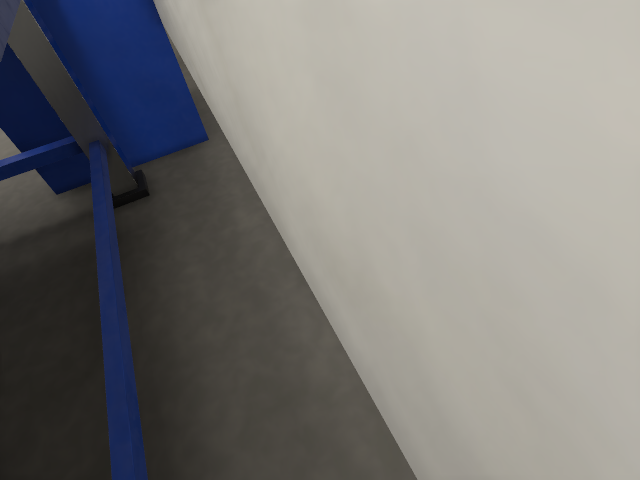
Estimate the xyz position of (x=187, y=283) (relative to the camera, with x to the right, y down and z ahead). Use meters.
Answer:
(-0.339, 0.111, 1.011)

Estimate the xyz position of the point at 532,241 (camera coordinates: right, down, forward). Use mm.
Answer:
(44, 0, 81)

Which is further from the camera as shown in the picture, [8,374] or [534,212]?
[8,374]

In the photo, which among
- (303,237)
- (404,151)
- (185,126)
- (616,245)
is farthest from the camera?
(185,126)

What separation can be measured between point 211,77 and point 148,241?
0.741m

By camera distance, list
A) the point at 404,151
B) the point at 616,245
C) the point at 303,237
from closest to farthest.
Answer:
the point at 616,245 < the point at 404,151 < the point at 303,237

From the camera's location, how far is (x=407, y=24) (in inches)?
3.55

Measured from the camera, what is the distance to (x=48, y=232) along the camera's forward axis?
4.021 feet

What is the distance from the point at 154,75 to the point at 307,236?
1166 mm

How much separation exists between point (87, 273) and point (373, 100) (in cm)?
117.2

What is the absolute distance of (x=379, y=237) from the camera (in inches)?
6.54

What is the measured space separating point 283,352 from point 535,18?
0.839 metres

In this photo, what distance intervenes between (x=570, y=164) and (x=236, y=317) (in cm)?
90.9

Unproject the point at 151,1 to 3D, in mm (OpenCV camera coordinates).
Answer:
(-477, -676, 1118)

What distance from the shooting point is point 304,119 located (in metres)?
0.198

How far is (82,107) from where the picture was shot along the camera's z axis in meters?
1.055

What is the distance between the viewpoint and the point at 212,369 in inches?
33.12

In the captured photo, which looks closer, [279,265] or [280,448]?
[280,448]

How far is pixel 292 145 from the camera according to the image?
246 millimetres

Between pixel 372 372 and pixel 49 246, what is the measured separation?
122.2 centimetres

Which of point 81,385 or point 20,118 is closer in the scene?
point 81,385

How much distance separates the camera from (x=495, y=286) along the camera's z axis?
10.0 centimetres

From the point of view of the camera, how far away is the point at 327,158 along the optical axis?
0.620 feet
